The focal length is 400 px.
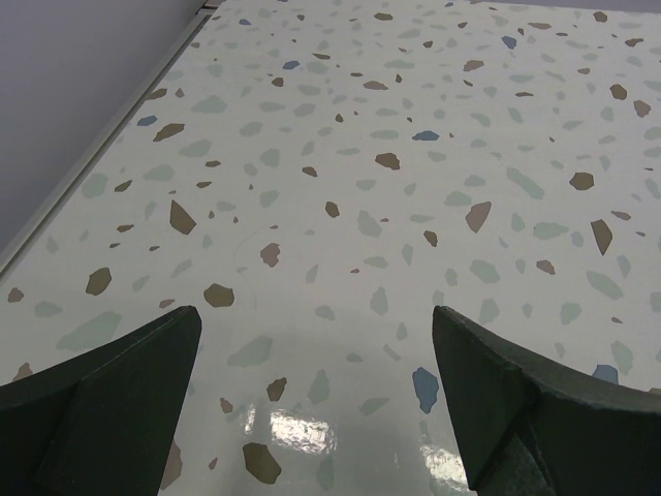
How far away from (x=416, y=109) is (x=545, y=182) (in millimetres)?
112

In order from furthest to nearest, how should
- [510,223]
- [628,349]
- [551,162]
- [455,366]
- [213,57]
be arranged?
1. [213,57]
2. [551,162]
3. [510,223]
4. [628,349]
5. [455,366]

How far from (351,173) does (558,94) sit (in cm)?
18.5

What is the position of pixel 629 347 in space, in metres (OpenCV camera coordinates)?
(0.150, 0.049, 0.204)

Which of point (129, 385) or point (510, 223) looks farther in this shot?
point (510, 223)

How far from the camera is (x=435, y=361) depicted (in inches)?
8.04

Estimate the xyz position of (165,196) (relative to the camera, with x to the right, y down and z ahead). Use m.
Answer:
(-0.117, -0.037, 0.274)

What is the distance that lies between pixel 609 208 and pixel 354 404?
203mm

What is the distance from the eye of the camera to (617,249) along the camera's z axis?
23.7 centimetres

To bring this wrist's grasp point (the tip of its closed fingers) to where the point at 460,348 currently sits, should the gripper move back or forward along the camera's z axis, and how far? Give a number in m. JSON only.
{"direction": "back", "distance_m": 0.029}

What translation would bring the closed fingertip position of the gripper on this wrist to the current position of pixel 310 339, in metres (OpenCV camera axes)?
(-0.006, 0.022, 0.065)

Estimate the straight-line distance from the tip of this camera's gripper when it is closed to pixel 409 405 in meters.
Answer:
0.08

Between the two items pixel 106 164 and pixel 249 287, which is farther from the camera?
pixel 106 164

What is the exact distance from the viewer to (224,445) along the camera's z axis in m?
0.19

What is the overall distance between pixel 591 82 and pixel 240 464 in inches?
14.75

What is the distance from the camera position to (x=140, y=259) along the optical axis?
9.68 inches

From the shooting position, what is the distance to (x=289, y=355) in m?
0.21

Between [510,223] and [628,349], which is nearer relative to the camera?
[628,349]

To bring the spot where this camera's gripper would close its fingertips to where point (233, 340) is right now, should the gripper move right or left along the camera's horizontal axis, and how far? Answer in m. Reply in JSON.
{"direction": "left", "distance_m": 0.047}

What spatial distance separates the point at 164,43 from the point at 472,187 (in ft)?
1.19

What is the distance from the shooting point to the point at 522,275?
230mm

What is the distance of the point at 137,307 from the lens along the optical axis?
0.23 meters

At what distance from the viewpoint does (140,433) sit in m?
0.10

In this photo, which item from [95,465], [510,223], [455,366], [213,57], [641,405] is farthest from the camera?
[213,57]

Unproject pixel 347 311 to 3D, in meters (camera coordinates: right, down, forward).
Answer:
(0.006, 0.033, 0.221)

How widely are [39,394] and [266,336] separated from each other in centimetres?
14.4

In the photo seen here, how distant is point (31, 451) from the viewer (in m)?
0.07
